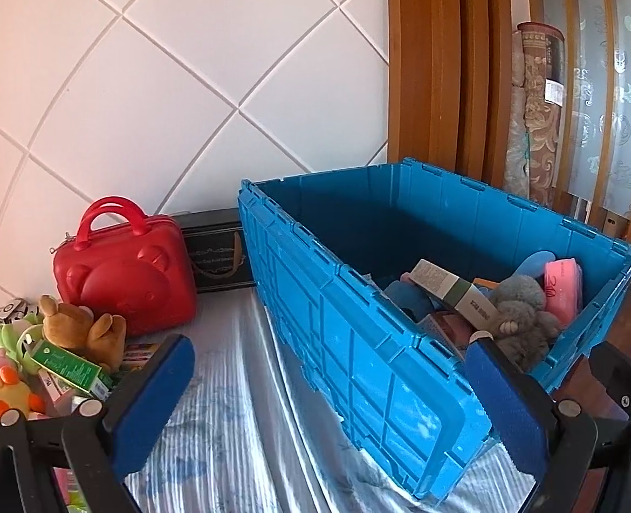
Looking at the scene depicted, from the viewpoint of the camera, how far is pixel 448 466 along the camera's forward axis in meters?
0.209

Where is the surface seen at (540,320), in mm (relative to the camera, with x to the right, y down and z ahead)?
(242, 74, 290)

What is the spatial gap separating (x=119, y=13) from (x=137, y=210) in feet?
1.781

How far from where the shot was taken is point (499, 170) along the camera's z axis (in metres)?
1.008

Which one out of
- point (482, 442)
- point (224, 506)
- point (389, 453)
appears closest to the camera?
point (482, 442)

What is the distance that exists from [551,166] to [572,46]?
2.007ft

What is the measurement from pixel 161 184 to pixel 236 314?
1.358 ft

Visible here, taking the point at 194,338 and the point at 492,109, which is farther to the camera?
the point at 492,109

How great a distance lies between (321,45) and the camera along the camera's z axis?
0.782 m

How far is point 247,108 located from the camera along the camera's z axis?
801 mm

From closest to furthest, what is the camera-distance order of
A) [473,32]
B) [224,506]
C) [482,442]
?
1. [482,442]
2. [224,506]
3. [473,32]

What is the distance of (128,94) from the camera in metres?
0.666

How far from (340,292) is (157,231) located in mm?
450

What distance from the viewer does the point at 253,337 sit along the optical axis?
0.653 metres

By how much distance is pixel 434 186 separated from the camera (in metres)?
0.650

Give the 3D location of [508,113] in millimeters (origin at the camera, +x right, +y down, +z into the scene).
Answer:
(680, -492, 924)

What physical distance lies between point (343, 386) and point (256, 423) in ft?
0.767

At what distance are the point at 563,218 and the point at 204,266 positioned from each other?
2.428 feet

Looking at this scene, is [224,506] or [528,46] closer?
[224,506]

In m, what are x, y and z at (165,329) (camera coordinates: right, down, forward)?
(-0.328, 0.164, 0.655)

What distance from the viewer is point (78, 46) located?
0.545 meters

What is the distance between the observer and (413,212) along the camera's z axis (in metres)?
0.728

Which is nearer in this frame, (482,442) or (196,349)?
(482,442)
